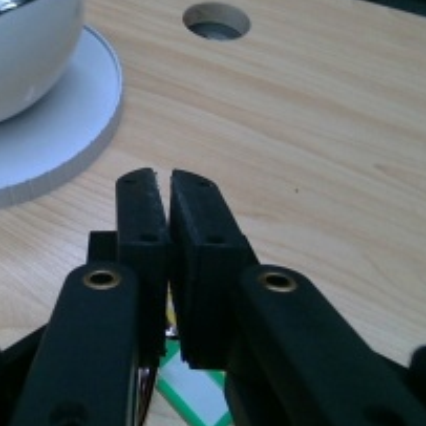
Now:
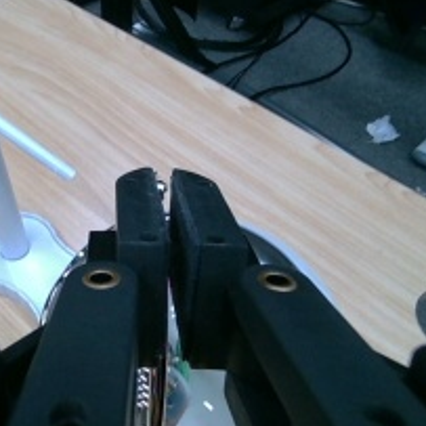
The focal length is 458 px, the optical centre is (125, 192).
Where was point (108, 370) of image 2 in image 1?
on the gripper
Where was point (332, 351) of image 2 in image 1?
on the gripper
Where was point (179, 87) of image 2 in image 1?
out of view
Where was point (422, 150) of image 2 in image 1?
hidden
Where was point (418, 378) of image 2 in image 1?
on the gripper
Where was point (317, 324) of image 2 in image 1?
on the gripper
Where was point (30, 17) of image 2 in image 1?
out of view
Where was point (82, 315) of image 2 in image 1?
on the gripper
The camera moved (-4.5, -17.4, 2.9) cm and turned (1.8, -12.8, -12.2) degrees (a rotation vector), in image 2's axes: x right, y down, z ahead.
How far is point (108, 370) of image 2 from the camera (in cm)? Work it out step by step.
In image 1: it moves with the camera, so can't triangulate
Depth ≈ 5.5 cm
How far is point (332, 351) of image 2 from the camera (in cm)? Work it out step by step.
In image 1: it moves with the camera, so can't triangulate
Depth ≈ 5.7 cm
